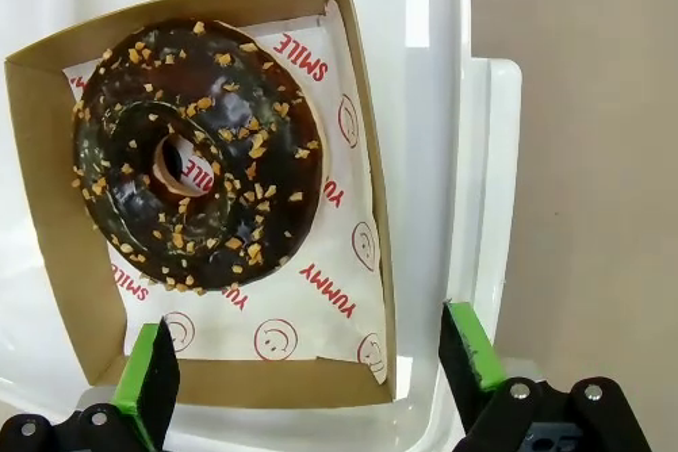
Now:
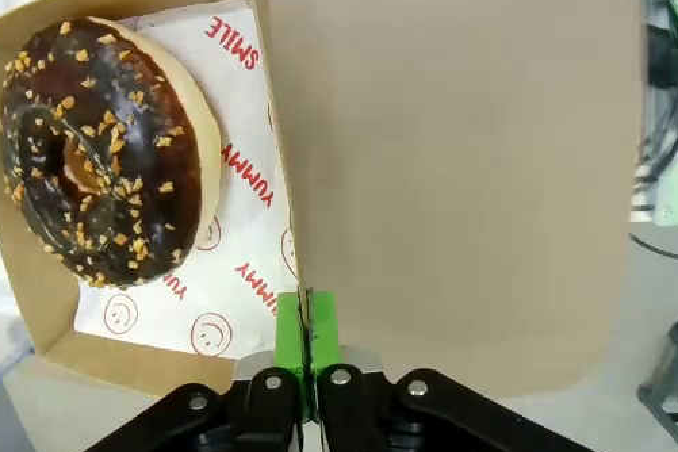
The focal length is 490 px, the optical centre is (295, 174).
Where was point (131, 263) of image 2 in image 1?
moved
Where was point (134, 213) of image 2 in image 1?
moved
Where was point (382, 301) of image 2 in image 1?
hidden
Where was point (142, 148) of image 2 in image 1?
moved
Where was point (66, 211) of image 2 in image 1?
moved
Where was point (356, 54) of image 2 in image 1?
[667, 101]
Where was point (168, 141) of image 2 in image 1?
moved
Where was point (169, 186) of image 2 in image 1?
moved
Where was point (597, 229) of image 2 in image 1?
out of view
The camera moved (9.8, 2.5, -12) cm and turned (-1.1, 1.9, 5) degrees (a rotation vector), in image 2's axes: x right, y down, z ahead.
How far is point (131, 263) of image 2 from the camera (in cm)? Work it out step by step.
Match in image 1: it moved, so can't triangulate
Estimated depth ≈ 14.9 cm
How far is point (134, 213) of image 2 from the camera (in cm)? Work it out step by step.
Match in image 1: it moved, so can't triangulate
Estimated depth ≈ 14.0 cm
